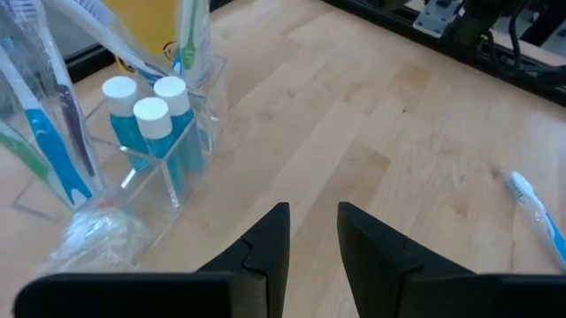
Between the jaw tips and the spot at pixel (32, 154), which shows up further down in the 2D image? The jaw tips
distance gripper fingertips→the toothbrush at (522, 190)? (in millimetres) 320 millimetres
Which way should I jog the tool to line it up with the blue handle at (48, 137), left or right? Left
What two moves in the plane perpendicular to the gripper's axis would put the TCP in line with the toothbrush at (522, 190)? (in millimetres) Right 249 millimetres, down 80 millimetres
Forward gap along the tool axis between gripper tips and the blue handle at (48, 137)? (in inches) 2.0 inches
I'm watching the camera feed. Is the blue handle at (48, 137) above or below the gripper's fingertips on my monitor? Above
